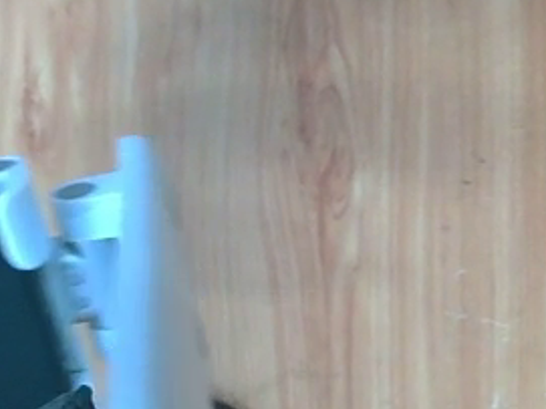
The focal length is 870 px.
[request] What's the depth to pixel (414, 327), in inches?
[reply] I'd say 11 inches.
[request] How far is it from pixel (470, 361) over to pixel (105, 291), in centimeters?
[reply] Around 13 centimeters.
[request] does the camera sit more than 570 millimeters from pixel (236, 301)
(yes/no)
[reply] No.
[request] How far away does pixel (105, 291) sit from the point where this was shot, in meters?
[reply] 0.19 meters from the camera.
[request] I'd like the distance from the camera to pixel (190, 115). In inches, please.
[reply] 14 inches or so.
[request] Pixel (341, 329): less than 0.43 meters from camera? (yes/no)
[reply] Yes.
